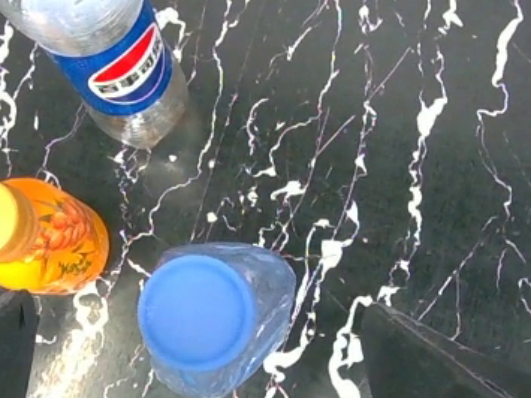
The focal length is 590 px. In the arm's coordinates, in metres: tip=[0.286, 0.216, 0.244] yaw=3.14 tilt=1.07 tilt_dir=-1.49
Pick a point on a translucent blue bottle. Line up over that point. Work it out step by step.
Translucent blue bottle: at (214, 310)
Spot straight below the gripper: (197, 319)
Offset right in the picture ≈ 0.005 m
Offset up in the picture ≈ 0.002 m
Picture right, in the arm's axes = (cos(yaw), sin(yaw)) = (cos(3.14), sin(3.14)) = (-1.000, 0.002)
Picture up, in the arm's axes = (-sin(yaw), cos(yaw)) = (-0.002, -1.000)
Move = offset right · picture right + offset up · picture up = 0.005 · (-1.000, 0.002) + 0.002 · (-0.002, -1.000) = (-0.005, -0.002) m
New position = tip + move = (0.286, 0.216) + (-0.005, -0.002) = (0.281, 0.214) m
Length of the move = √((-0.005)² + (-0.002)²) = 0.005 m
Already lined up (within 0.02 m)? 0.005 < 0.02, so yes
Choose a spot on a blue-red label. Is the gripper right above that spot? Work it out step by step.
Blue-red label: at (124, 78)
Spot straight below the gripper: (197, 319)
Offset right in the picture ≈ -0.052 m
Offset up in the picture ≈ 0.126 m
Picture right, in the arm's axes = (cos(yaw), sin(yaw)) = (cos(3.14), sin(3.14)) = (-1.000, 0.002)
Picture up, in the arm's axes = (-sin(yaw), cos(yaw)) = (-0.002, -1.000)
Move = offset right · picture right + offset up · picture up = -0.052 · (-1.000, 0.002) + 0.126 · (-0.002, -1.000) = (0.052, -0.126) m
New position = tip + move = (0.286, 0.216) + (0.052, -0.126) = (0.338, 0.090) m
Length of the move = √(0.052² + (-0.126)²) = 0.136 m
Lined up (within 0.02 m)? 0.136 ≥ 0.02, so no
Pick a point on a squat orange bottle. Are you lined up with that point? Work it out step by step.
Squat orange bottle: at (32, 235)
Spot straight below the gripper: (197, 319)
Offset right in the picture ≈ -0.100 m
Offset up in the picture ≈ 0.050 m
Picture right, in the arm's axes = (cos(yaw), sin(yaw)) = (cos(3.14), sin(3.14)) = (-1.000, 0.002)
Picture up, in the arm's axes = (-sin(yaw), cos(yaw)) = (-0.002, -1.000)
Move = offset right · picture right + offset up · picture up = -0.100 · (-1.000, 0.002) + 0.050 · (-0.002, -1.000) = (0.100, -0.050) m
New position = tip + move = (0.286, 0.216) + (0.100, -0.050) = (0.386, 0.166) m
Length of the move = √(0.100² + (-0.050)²) = 0.112 m
Lined up (within 0.02 m)? 0.112 ≥ 0.02, so no
